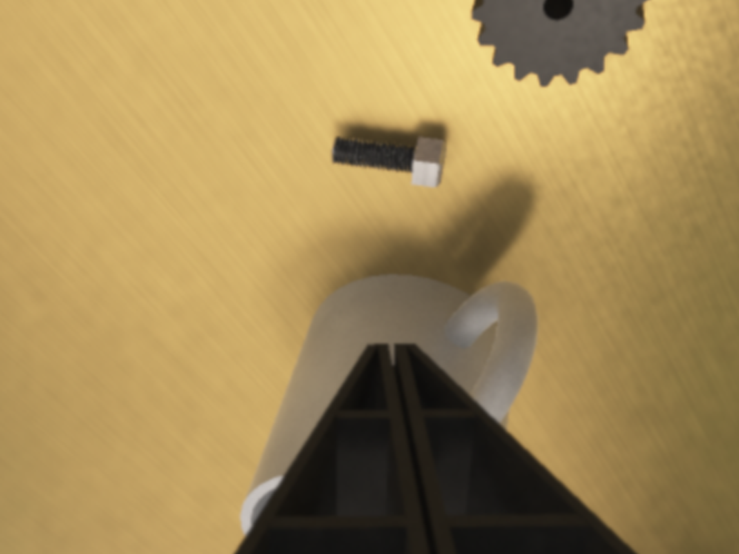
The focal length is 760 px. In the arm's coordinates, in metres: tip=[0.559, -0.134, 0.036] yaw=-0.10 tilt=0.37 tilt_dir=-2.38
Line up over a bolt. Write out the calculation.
Bolt: at (394, 157)
Where the gripper would land: (468, 63)
Gap right in the picture ≈ -0.016 m
Gap up in the picture ≈ -0.024 m
Picture right, in the arm's axes = (cos(yaw), sin(yaw)) = (cos(-0.10), sin(-0.10)) = (0.995, -0.100)
Picture up, in the arm's axes = (-sin(yaw), cos(yaw)) = (0.100, 0.995)
Move = gap right × picture right + gap up × picture up = -0.016 × (0.995, -0.100) + (-0.024) × (0.100, 0.995) = (-0.018, -0.022) m
Goal = tip + move = (0.559, -0.134) + (-0.018, -0.022) = (0.541, -0.156) m
Distance to move = √((-0.018)² + (-0.022)²) = 0.028 m
Lined up before the move (within 0.02 m)? 0.028 ≥ 0.02, so no
